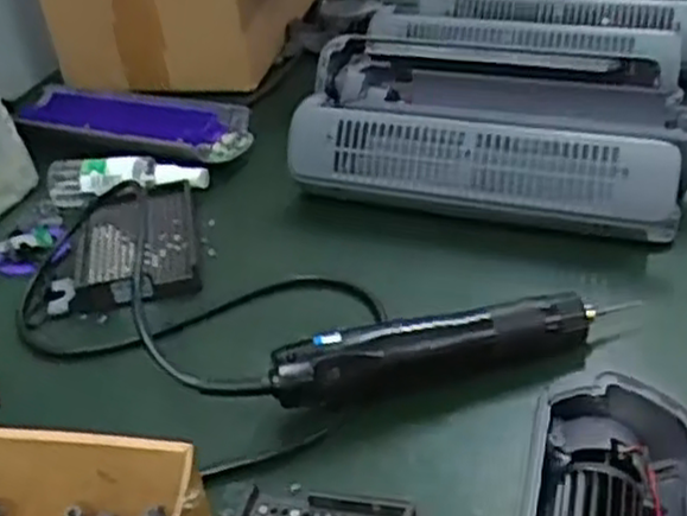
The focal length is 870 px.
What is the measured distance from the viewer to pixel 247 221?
28.75 inches

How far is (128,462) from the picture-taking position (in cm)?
43.1

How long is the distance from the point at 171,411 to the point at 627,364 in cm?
28.3

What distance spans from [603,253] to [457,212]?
0.383 feet

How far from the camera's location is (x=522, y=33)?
0.85m

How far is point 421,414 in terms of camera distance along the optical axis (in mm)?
523

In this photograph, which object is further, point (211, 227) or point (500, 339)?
point (211, 227)

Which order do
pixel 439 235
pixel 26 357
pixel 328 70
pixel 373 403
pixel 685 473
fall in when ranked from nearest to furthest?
pixel 685 473 < pixel 373 403 < pixel 26 357 < pixel 439 235 < pixel 328 70

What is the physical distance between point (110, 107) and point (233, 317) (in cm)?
34.5

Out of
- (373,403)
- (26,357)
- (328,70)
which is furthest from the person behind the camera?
(328,70)

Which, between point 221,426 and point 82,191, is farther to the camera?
point 82,191

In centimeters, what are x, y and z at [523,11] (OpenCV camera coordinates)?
(20.4, -27.9, 97.5)

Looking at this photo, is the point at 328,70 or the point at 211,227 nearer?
the point at 211,227

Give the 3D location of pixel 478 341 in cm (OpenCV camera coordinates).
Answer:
(8.2, 5.0, 52.6)

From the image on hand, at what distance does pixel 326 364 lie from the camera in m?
0.51

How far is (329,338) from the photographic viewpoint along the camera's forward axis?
0.51 metres

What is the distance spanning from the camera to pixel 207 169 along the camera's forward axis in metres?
0.76

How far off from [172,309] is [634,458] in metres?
0.36

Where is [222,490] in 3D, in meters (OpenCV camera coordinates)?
(-0.066, 0.128, 0.485)

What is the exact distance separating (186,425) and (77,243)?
233mm

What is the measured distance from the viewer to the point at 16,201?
77.4cm

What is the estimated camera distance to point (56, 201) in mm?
760

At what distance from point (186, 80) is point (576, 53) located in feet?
1.42
